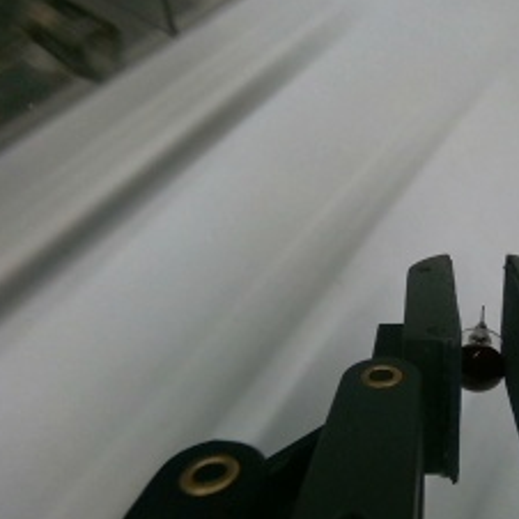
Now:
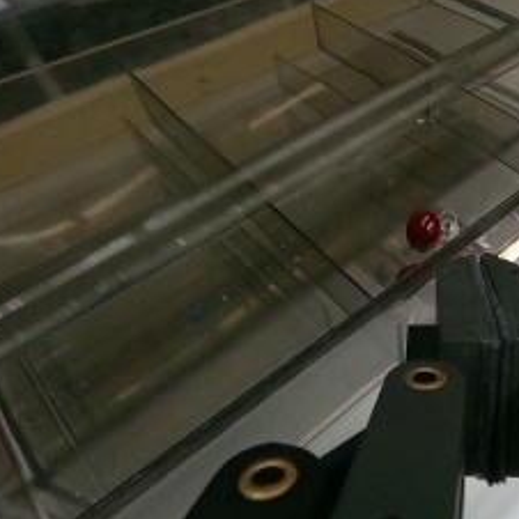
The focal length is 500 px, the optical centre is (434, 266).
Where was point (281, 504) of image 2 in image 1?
on the gripper
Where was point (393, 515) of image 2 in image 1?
on the gripper
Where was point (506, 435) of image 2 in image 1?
on the gripper
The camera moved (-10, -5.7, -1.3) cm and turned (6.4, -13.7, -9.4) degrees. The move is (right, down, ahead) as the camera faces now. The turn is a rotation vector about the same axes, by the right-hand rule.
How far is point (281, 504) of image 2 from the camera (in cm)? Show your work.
Match in image 1: it moves with the camera, so can't triangulate
Depth ≈ 5.1 cm
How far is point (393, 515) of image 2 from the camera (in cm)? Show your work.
Match in image 1: it moves with the camera, so can't triangulate
Depth ≈ 4.7 cm
